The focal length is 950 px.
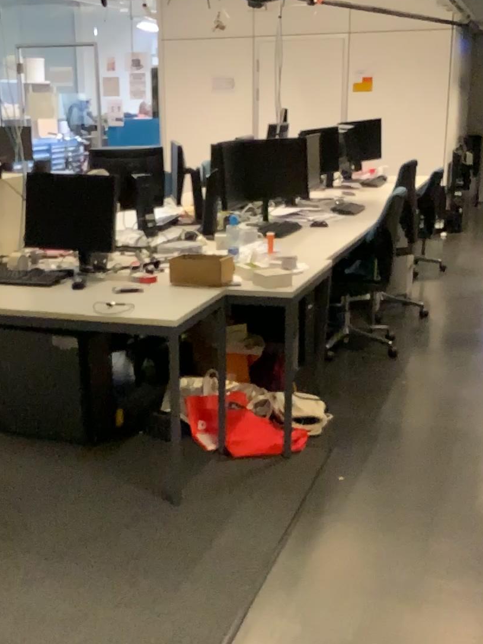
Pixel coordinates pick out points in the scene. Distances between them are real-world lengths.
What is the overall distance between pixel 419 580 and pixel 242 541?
2.09 feet

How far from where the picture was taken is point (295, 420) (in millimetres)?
4166

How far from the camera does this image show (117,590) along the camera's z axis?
2.94 m

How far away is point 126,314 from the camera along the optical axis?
367 cm

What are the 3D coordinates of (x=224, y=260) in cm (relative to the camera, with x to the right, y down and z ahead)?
(-8, -27, 424)

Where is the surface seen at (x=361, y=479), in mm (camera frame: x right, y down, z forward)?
(488, 636, 3850)

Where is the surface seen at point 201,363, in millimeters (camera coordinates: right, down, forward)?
(-171, 180, 4126)

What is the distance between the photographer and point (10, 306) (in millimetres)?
3716

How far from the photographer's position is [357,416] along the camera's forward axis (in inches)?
180

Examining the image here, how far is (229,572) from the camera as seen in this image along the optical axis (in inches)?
121

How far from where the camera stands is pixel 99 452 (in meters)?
4.11

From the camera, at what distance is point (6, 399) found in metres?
4.31

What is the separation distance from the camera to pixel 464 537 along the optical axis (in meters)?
3.32
